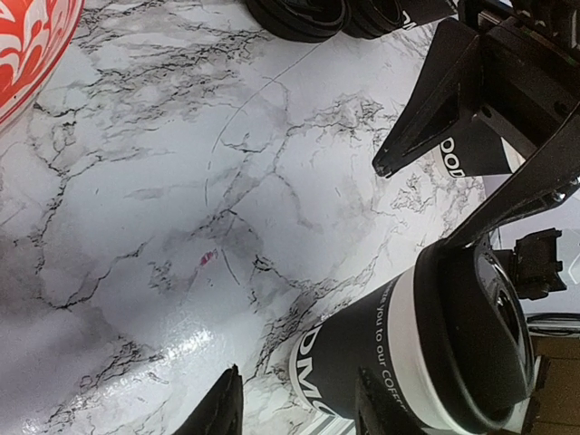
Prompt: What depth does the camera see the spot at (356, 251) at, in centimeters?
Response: About 23.5 cm.

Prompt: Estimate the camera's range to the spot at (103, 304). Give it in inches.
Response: About 4.8 in.

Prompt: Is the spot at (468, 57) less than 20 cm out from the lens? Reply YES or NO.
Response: YES.

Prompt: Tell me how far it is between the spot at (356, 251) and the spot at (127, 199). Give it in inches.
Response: About 6.6 in.

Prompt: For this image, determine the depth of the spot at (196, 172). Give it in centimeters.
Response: About 15.8 cm.

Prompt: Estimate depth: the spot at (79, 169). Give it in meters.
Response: About 0.118 m.

